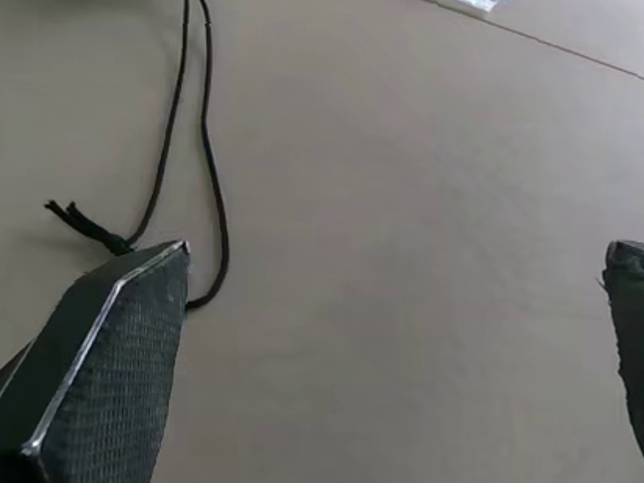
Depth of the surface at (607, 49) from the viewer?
31.5 cm
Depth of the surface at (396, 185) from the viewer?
23.0 cm
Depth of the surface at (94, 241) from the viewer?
19.5 cm
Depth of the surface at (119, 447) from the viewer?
7.4 cm
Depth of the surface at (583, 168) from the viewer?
25.2 cm
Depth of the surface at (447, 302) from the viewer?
19.7 cm
